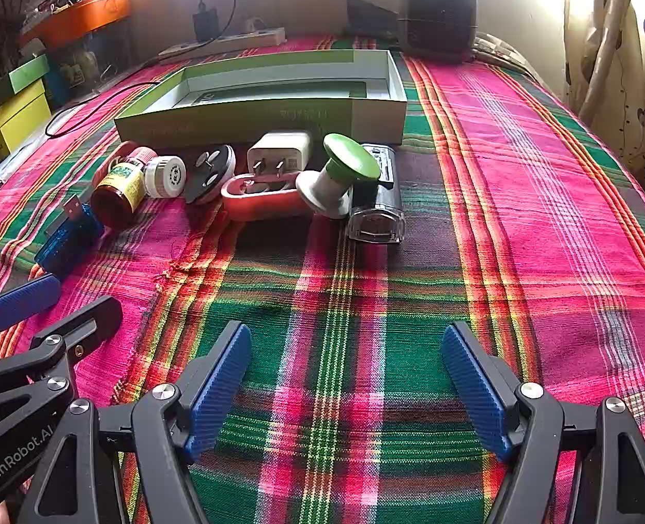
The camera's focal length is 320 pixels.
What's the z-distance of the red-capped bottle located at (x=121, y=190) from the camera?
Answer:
15.9 centimetres
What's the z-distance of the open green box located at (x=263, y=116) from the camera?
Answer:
20.8 centimetres
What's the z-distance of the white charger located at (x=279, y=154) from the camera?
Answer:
17.2 centimetres
